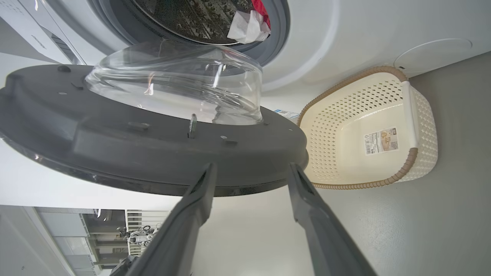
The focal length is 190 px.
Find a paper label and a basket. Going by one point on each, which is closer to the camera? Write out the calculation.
Paper label: pixel (381, 141), depth ≈ 46.3 cm
Basket: pixel (330, 145), depth ≈ 57.9 cm
Comparison: 46.3 < 57.9
Answer: paper label
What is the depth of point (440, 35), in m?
0.265
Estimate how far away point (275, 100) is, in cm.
58.0
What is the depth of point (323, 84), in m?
0.456
